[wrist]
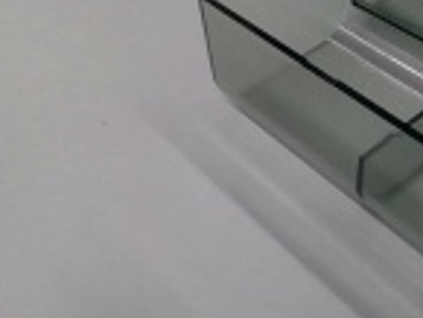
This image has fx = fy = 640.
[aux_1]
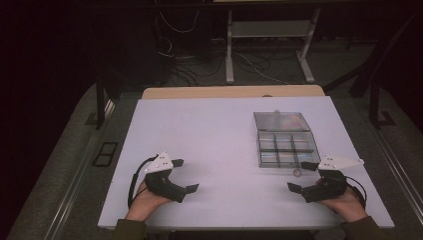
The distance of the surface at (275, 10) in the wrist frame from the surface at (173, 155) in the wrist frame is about 2.1 inches.
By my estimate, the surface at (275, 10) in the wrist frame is 7.7 inches from the camera.
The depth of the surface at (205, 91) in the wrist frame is 8.4 inches.
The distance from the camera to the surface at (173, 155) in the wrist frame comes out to 7.7 inches.
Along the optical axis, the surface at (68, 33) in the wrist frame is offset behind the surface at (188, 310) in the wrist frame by 3.3 inches.
